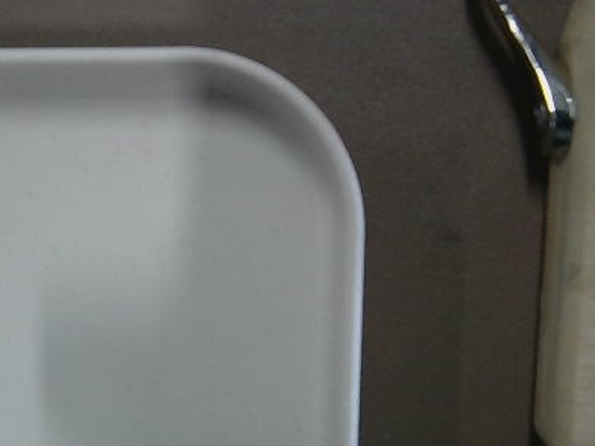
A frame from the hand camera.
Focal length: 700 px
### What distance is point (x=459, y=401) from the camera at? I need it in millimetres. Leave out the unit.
148

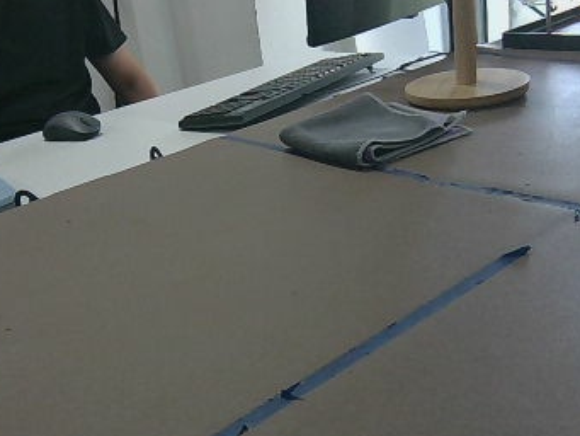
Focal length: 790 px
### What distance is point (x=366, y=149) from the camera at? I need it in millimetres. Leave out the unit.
654

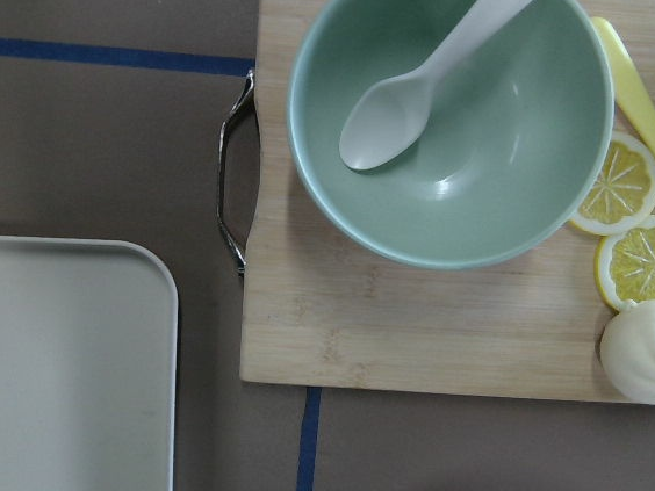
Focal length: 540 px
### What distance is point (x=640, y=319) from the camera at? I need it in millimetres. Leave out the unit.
292

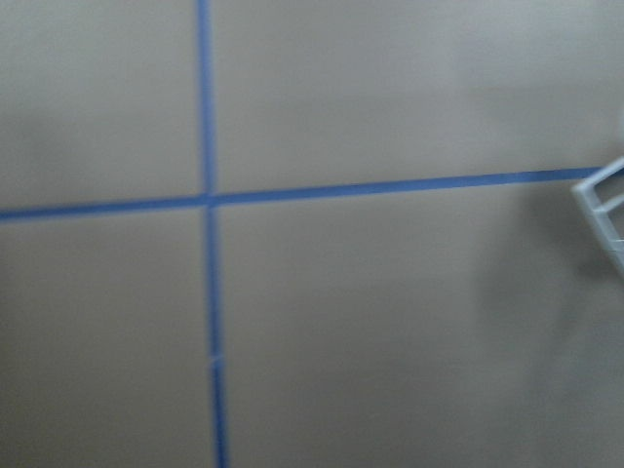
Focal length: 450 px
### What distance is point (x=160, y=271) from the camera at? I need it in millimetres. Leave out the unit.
384

